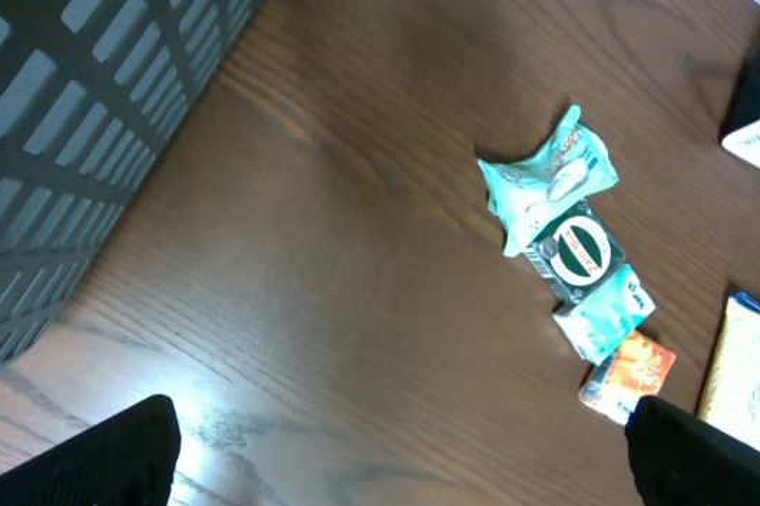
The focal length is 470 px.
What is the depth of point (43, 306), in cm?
26.8
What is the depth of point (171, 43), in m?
0.225
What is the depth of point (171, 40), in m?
0.224
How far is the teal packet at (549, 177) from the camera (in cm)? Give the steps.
Actual size: about 10.6 cm
Edges: (491, 211), (604, 146)
Apparent size = sqrt((604 - 491)^2 + (211 - 146)^2) = 130 px
Depth = focal length * actual size / apparent size = 470 * 10.6 / 130 = 38.3 cm
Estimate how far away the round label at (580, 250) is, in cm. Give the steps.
Actual size: about 5.6 cm
Edges: (580, 217), (580, 285)
Apparent size = 285 - 217 = 68 px
Depth = focal length * actual size / apparent size = 470 * 5.6 / 68 = 38.7 cm
